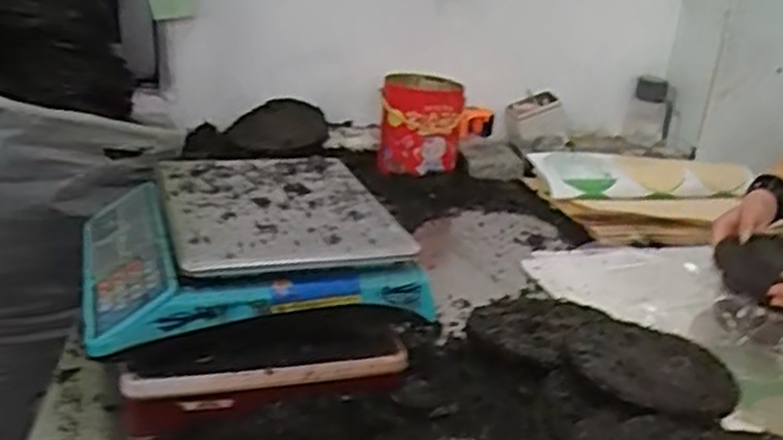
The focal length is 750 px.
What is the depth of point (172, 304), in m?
0.819
